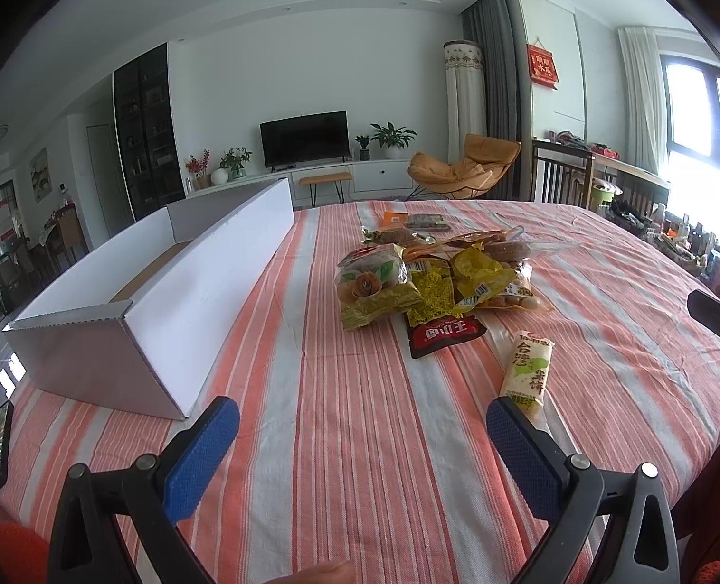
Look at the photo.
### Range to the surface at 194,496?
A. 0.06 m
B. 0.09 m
A

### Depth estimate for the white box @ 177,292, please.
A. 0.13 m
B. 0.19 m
B

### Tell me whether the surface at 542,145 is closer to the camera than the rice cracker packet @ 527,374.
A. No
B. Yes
A

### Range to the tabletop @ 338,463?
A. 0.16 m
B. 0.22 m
A

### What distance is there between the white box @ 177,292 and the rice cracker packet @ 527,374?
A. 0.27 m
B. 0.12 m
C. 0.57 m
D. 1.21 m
A

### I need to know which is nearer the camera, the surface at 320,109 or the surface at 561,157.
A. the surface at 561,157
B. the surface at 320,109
A

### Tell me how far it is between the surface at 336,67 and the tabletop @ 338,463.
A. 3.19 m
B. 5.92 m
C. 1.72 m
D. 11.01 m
A

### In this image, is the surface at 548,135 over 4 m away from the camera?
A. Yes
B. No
B

